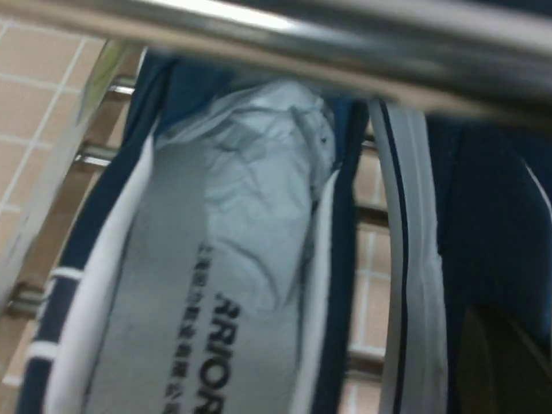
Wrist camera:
how about the rack bar @ (397, 52), is it farther than 0.04 m from the camera
Return a boolean. Answer: True
Can you tell how much farther the camera is from point (375, 174) than from point (192, 321) (metres)? Leave out the unit. Answer: 0.139
Point (124, 94) or point (495, 65): which one is nearer the camera? Answer: point (495, 65)
From this vantage point, how far off is point (231, 357) (metres)? Leave out the unit. Answer: 0.152
